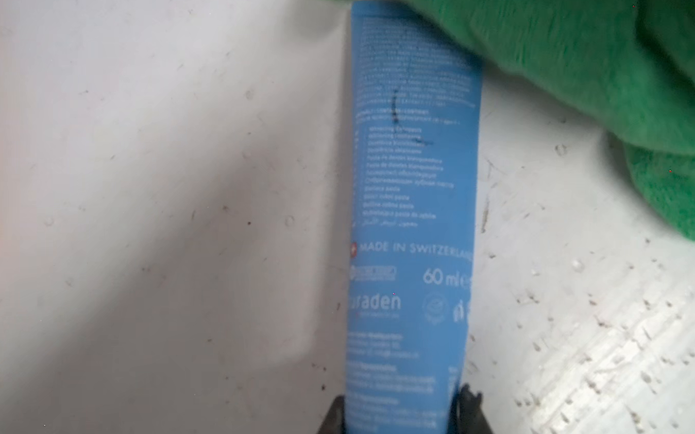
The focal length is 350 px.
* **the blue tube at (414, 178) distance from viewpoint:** 9.4 centimetres
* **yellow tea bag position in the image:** Not in frame
